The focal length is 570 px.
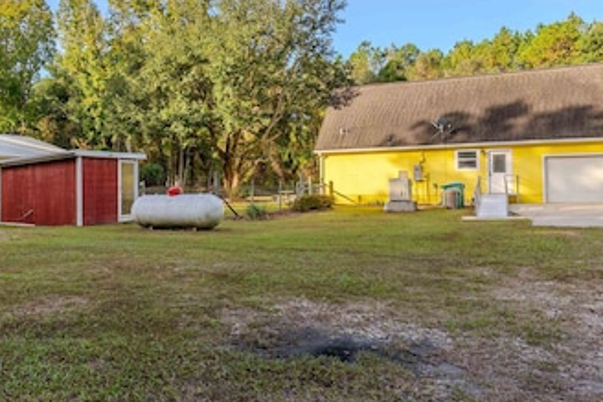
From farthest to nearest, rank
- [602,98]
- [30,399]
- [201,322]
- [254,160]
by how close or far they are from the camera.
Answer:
[254,160] > [602,98] > [201,322] > [30,399]

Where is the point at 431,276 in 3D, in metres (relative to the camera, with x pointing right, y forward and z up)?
(1.49, 7.17, -0.89)

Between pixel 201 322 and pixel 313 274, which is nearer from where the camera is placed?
pixel 201 322

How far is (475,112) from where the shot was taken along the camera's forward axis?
24.3 metres

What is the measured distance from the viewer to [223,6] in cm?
2412

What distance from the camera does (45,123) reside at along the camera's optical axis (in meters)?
36.0

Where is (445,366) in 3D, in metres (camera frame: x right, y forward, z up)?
(0.90, 3.91, -1.06)

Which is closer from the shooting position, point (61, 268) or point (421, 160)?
point (61, 268)

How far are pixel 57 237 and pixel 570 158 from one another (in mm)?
18433

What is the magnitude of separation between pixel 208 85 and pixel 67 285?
19.5 m

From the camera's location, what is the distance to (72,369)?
3.42m

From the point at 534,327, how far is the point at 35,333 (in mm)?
3933

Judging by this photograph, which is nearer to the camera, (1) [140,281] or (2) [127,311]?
(2) [127,311]

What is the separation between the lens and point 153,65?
78.3 ft

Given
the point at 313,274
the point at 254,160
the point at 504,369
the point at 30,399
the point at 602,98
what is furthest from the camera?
the point at 254,160

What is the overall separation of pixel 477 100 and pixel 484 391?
23.0 meters

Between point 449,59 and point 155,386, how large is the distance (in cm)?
5616

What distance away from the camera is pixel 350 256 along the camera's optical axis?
8756 millimetres

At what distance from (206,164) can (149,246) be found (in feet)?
96.8

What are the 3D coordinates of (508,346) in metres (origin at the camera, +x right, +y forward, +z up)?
(1.44, 4.40, -1.03)

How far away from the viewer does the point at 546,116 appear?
75.7 feet

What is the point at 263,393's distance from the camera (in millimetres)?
3240

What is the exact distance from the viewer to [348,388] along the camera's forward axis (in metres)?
3.42
